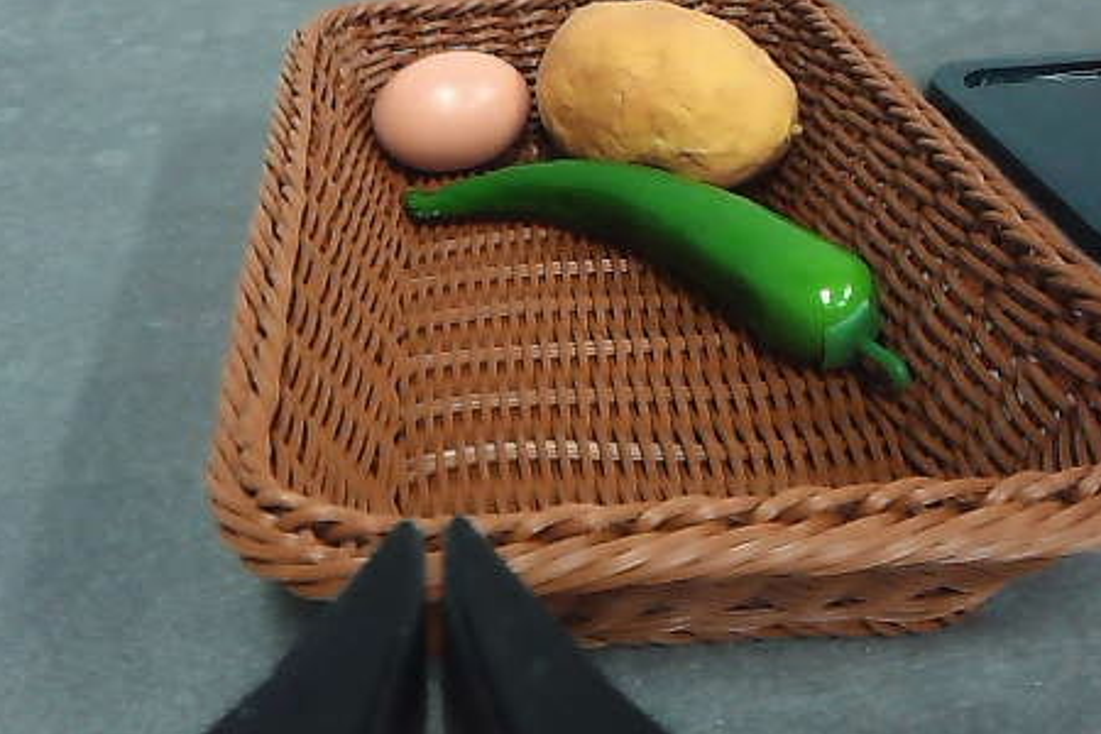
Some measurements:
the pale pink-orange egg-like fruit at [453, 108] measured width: 5.7 centimeters.
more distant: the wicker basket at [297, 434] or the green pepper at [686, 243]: The green pepper.
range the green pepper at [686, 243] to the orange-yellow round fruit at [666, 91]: 6.1 centimeters.
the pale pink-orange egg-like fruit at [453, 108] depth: 39.6 centimeters.
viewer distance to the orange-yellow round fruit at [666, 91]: 36.1 centimeters.
